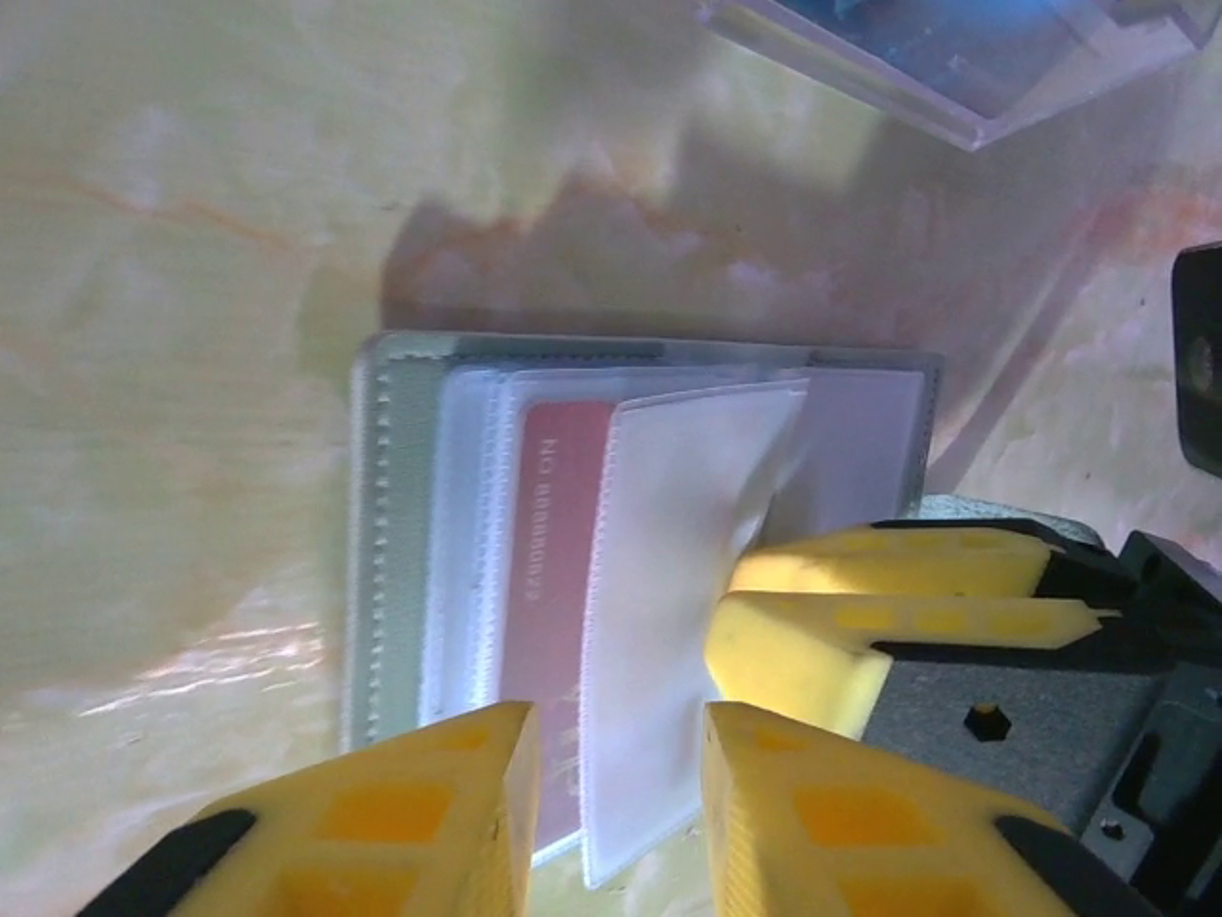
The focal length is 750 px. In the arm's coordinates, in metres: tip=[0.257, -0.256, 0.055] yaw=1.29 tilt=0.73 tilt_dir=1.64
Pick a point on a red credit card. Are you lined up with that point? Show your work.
Red credit card: pixel (554, 516)
Going straight down, the gripper lands at: (488, 600)
Offset right in the image: about 0.011 m
Offset up in the image: about 0.012 m
Image right, in the arm's axes = (cos(yaw), sin(yaw)) = (cos(1.29), sin(1.29)) = (0.277, 0.961)
Image up, in the arm's axes = (-sin(yaw), cos(yaw)) = (-0.961, 0.277)
Move = offset right * image right + offset up * image up = 0.011 * (0.277, 0.961) + 0.012 * (-0.961, 0.277) = (-0.008, 0.014) m
Goal = tip + move = (0.257, -0.256) + (-0.008, 0.014) = (0.249, -0.242) m
Length of the move = sqrt((-0.008)^2 + 0.014^2) = 0.016 m
Lined up (within 0.02 m)? 0.016 < 0.02, so yes
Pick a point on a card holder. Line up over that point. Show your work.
Card holder: pixel (392, 535)
Going straight down, the gripper lands at: (488, 600)
Offset right in the image: about -0.014 m
Offset up in the image: about 0.014 m
Image right, in the arm's axes = (cos(yaw), sin(yaw)) = (cos(1.29), sin(1.29)) = (0.277, 0.961)
Image up, in the arm's axes = (-sin(yaw), cos(yaw)) = (-0.961, 0.277)
Move = offset right * image right + offset up * image up = -0.014 * (0.277, 0.961) + 0.014 * (-0.961, 0.277) = (-0.017, -0.010) m
Goal = tip + move = (0.257, -0.256) + (-0.017, -0.010) = (0.240, -0.266) m
Length of the move = sqrt((-0.017)^2 + (-0.010)^2) = 0.01972 m
Lined up before moving (within 0.02 m)? 0.01972 < 0.02, so yes
